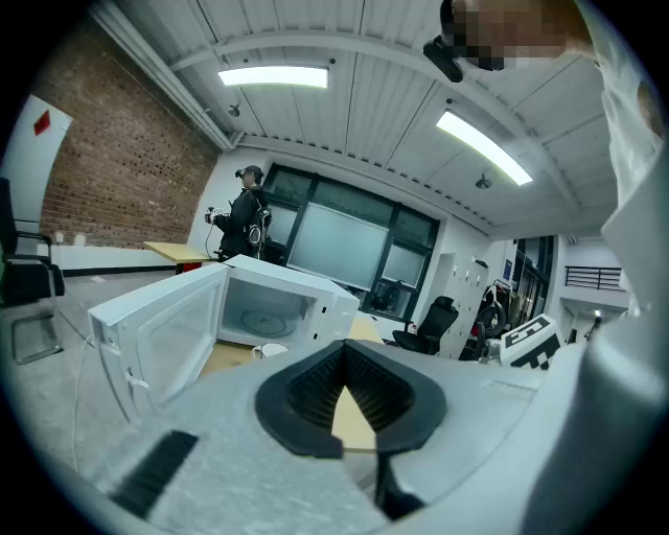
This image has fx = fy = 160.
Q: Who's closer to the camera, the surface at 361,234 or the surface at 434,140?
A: the surface at 434,140
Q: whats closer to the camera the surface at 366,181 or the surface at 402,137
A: the surface at 402,137
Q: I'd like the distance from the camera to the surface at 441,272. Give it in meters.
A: 2.46 m
